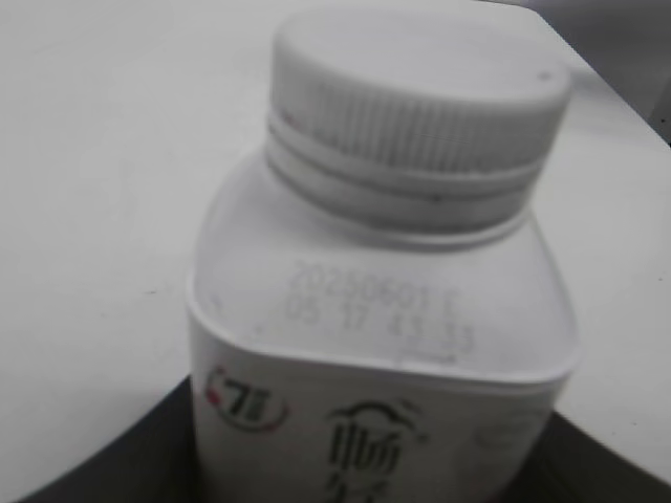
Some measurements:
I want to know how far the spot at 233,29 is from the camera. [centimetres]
Somewhere near 41.7 centimetres.
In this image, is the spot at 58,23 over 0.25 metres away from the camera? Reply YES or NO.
YES
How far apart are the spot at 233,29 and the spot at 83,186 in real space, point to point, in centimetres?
Around 23.7 centimetres, point to point.
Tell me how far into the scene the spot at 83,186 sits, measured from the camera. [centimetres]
I'd estimate 23.0 centimetres.
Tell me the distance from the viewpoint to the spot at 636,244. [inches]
Around 9.3 inches.
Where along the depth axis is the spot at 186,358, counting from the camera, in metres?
I'd say 0.162 metres.
